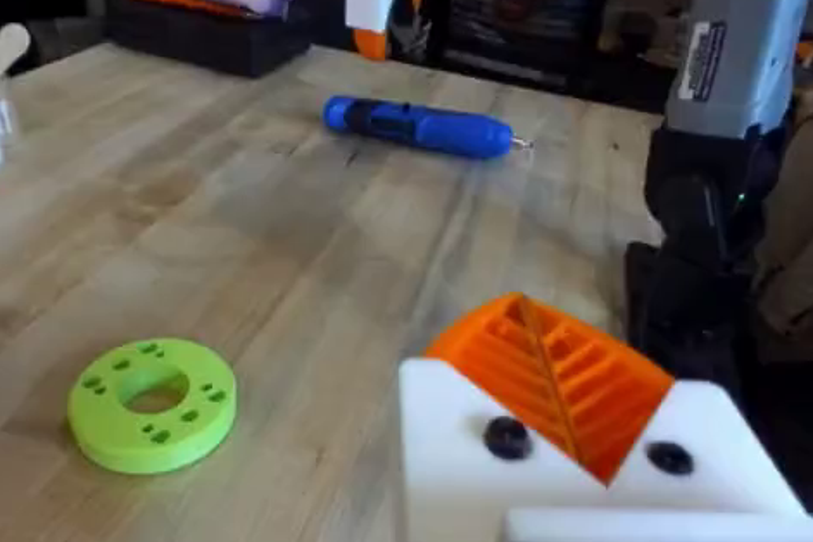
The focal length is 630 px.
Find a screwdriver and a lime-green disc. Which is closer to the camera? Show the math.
Screwdriver: pixel (465, 135), depth ≈ 66.5 cm
Lime-green disc: pixel (138, 442), depth ≈ 31.8 cm
Compare the depths: 31.8 < 66.5
Closer: lime-green disc
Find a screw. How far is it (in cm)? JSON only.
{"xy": [506, 439], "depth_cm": 11.0}
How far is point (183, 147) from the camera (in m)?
0.64
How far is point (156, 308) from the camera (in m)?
0.43
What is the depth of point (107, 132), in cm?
65.0
